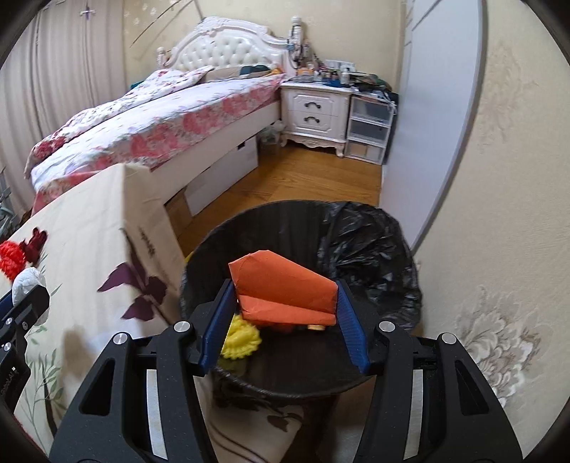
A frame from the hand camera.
Q1. Is the black-lined trash bin at (x=374, y=246) neither right of the centre nor in the exact middle of the photo?
A1. no

Q2. If you cut the photo in half but wanted to keep the part of the black-lined trash bin at (x=374, y=246), which half would you throw away, left or right?
A2. left

